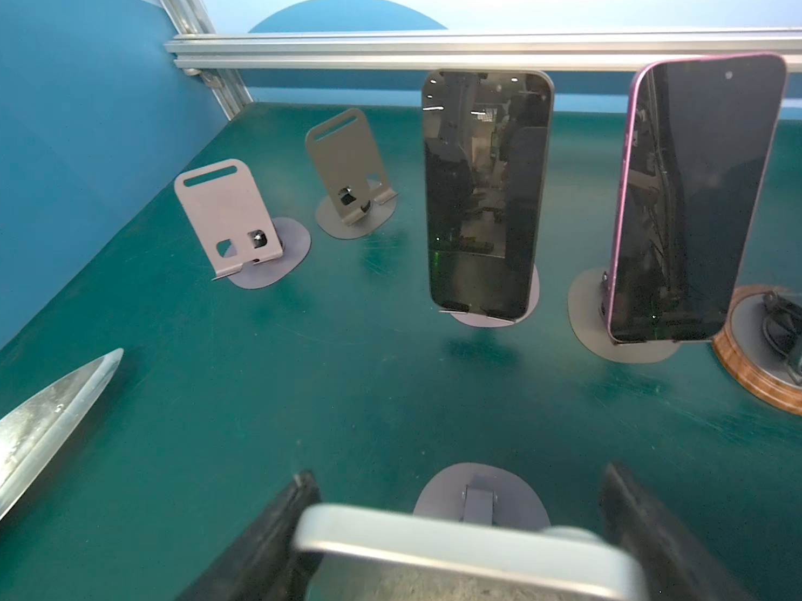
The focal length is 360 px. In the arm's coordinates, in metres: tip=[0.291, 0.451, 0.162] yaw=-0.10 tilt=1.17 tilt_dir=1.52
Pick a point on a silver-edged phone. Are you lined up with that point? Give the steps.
Silver-edged phone: pixel (470, 547)
Spot straight below the gripper: (480, 549)
Gap right in the picture ≈ 0.006 m (as if seen from straight overhead; perspective puts the point's pixel left of the landing spot)
Gap up in the picture ≈ -0.014 m
Picture right, in the arm's axes = (cos(yaw), sin(yaw)) = (cos(-0.10), sin(-0.10)) = (0.995, -0.100)
Picture up, in the arm's axes = (-sin(yaw), cos(yaw)) = (0.100, 0.995)
Move = gap right × picture right + gap up × picture up = 0.006 × (0.995, -0.100) + (-0.014) × (0.100, 0.995) = (0.005, -0.015) m
New position = tip + move = (0.291, 0.451) + (0.005, -0.015) = (0.296, 0.436) m
Distance to move = √(0.005² + (-0.015)²) = 0.016 m
Lined up (within 0.02 m)? 0.016 < 0.02, so yes
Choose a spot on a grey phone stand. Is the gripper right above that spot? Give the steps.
Grey phone stand: pixel (478, 503)
Spot straight below the gripper: (480, 549)
Gap right in the picture ≈ 0.001 m
Gap up in the picture ≈ 0.018 m
Picture right, in the arm's axes = (cos(yaw), sin(yaw)) = (cos(-0.10), sin(-0.10)) = (0.995, -0.100)
Picture up, in the arm's axes = (-sin(yaw), cos(yaw)) = (0.100, 0.995)
Move = gap right × picture right + gap up × picture up = 0.001 × (0.995, -0.100) + 0.018 × (0.100, 0.995) = (0.003, 0.018) m
New position = tip + move = (0.291, 0.451) + (0.003, 0.018) = (0.294, 0.469) m
Distance to move = √(0.003² + 0.018²) = 0.018 m
Lined up (within 0.02 m)? 0.018 < 0.02, so yes
